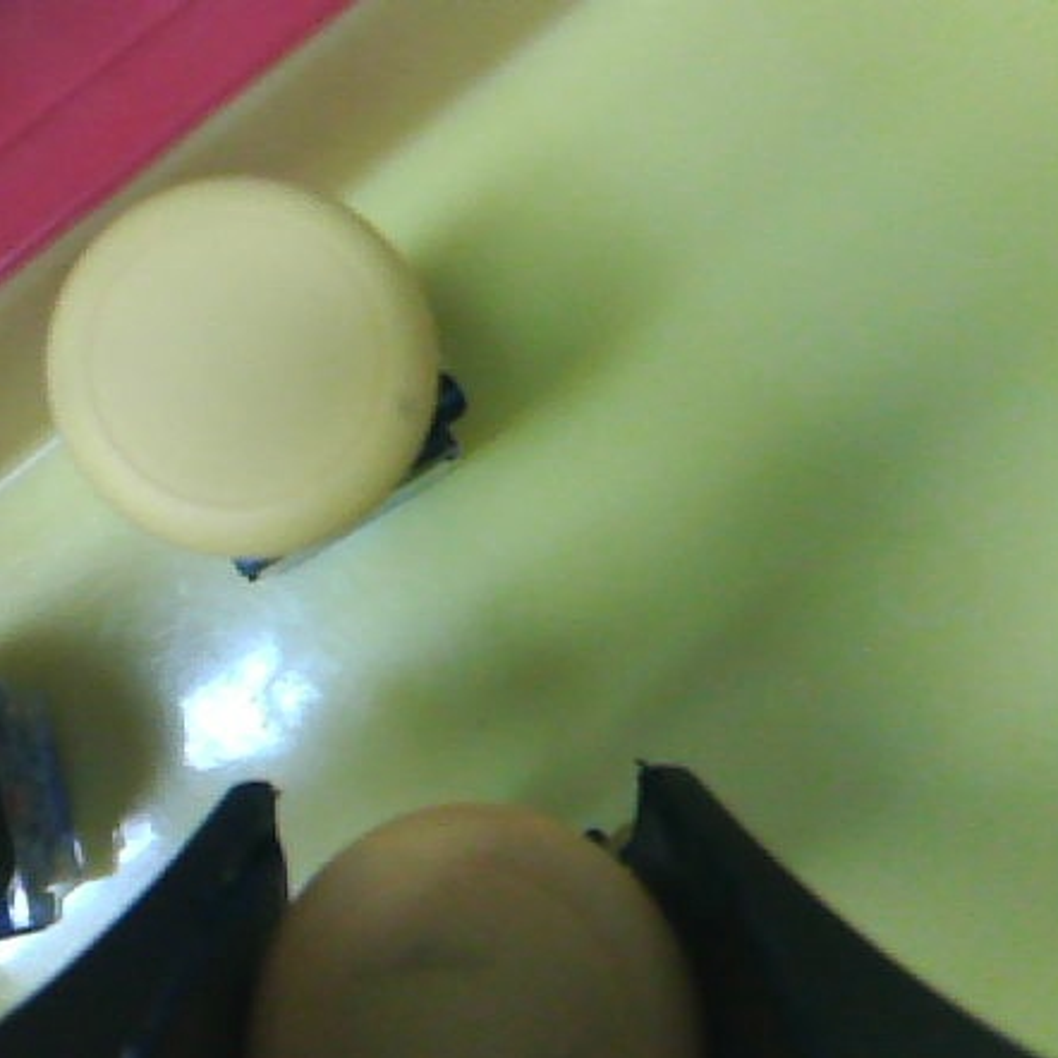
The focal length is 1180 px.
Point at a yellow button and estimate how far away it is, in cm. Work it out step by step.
Location: (242, 336)
Edges: (107, 230), (378, 501)
Apparent size = √((378 - 107)² + (501 - 230)²) = 383 px
Actual size ≈ 3.8 cm
Distance from the camera = focal length · actual size / apparent size = 1180 · 3.8 / 383 = 11.7 cm
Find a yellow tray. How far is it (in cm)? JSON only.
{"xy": [827, 298], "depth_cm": 19.3}
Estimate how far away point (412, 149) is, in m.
0.19
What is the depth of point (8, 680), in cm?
19.0
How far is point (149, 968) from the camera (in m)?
0.08
